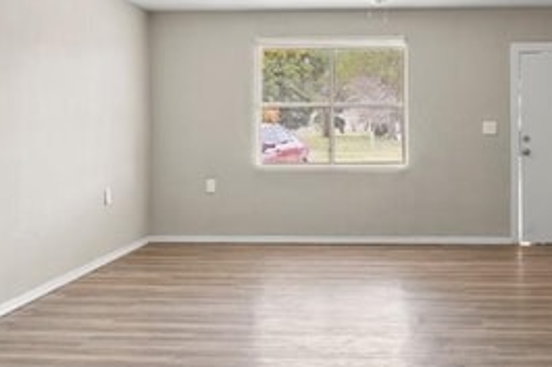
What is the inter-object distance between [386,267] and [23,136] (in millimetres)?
2938

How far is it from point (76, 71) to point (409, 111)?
3.22 meters

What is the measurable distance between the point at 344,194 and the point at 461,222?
119cm

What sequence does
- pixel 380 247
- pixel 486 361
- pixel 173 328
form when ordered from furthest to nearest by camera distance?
pixel 380 247, pixel 173 328, pixel 486 361

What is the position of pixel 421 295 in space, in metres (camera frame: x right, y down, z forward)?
(1.00, 0.76, 5.53)

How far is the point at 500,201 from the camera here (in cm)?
781

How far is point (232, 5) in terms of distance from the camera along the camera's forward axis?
7655 millimetres

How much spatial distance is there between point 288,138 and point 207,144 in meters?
0.81

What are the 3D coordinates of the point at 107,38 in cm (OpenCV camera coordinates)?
(-142, -124, 706)

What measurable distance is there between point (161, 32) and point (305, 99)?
157 cm

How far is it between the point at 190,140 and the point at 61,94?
7.36 ft

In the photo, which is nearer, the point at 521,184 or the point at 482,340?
the point at 482,340

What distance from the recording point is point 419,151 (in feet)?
26.0

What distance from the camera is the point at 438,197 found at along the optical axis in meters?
7.93

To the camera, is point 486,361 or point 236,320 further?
point 236,320

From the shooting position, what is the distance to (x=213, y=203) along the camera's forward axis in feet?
27.1

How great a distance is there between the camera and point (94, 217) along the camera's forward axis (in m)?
6.87

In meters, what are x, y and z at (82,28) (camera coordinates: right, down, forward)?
(-1.50, -1.22, 6.50)

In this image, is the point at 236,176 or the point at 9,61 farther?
the point at 236,176

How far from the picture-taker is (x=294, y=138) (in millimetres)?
8203

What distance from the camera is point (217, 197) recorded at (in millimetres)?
8255

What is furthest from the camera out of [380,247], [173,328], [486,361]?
[380,247]

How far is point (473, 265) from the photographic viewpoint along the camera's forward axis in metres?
6.64
